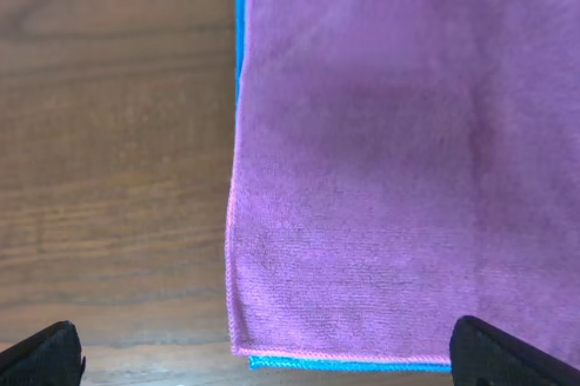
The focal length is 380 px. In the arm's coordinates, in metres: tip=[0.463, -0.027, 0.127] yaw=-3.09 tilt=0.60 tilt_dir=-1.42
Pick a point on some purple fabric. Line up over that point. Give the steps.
Purple fabric: pixel (434, 193)
Where the gripper would land: (273, 308)
Gap right in the picture ≈ 0.091 m
Gap up in the picture ≈ 0.064 m
Picture right, in the arm's axes = (cos(yaw), sin(yaw)) = (cos(-3.09), sin(-3.09)) = (-0.999, -0.052)
Picture up, in the arm's axes = (-sin(yaw), cos(yaw)) = (0.052, -0.999)
Move = gap right × picture right + gap up × picture up = 0.091 × (-0.999, -0.052) + 0.064 × (0.052, -0.999) = (-0.088, -0.069) m
Goal = tip + move = (0.463, -0.027) + (-0.088, -0.069) = (0.375, -0.096) m
Length of the move = √((-0.088)² + (-0.069)²) = 0.112 m
Lined up to begin with (within 0.02 m)? 0.112 ≥ 0.02, so no
